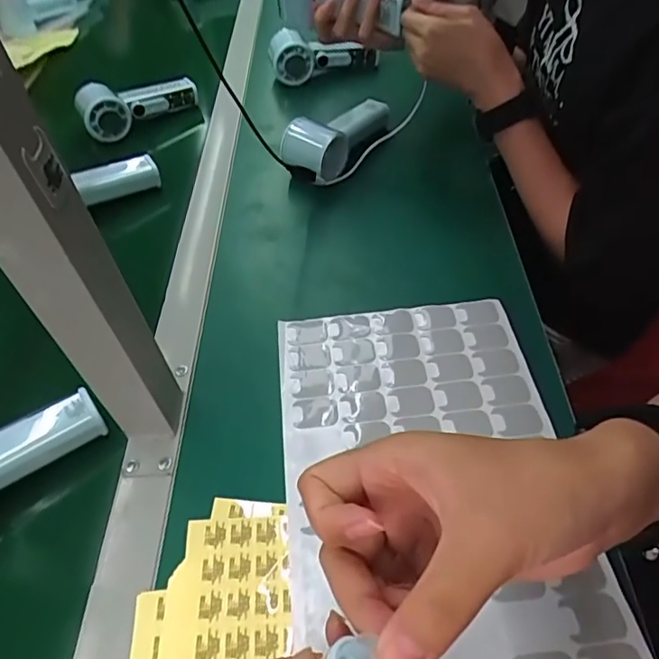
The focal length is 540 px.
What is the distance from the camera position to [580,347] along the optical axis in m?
0.667

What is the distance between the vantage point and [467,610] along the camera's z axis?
17.1 cm

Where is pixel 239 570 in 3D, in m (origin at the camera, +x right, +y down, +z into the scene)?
(-0.057, 0.154, 0.344)

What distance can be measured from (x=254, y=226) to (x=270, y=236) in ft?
0.089

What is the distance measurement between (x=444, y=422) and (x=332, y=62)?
0.553 m

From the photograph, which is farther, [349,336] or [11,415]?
[11,415]

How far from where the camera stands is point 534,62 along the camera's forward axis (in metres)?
0.607

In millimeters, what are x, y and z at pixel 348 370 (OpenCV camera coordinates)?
(15, 33, 433)

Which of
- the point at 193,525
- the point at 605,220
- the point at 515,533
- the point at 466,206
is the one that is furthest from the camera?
the point at 466,206

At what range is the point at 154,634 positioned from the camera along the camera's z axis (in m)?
0.329

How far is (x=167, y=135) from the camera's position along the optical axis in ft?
2.389

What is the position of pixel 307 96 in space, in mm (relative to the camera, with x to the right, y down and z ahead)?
(-32, -341, 784)

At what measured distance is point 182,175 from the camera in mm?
761

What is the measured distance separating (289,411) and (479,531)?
24.7cm

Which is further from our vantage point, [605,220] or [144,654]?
[605,220]

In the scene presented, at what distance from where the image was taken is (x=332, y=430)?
0.403m

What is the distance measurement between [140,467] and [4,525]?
0.111 metres

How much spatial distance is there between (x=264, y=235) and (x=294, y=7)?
23.3 centimetres

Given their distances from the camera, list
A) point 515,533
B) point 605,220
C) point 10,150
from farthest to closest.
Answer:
point 605,220
point 10,150
point 515,533

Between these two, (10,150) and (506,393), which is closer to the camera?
(10,150)

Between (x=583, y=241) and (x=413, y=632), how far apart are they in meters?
0.473

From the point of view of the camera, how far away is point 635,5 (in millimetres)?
440

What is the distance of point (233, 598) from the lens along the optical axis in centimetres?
33.2
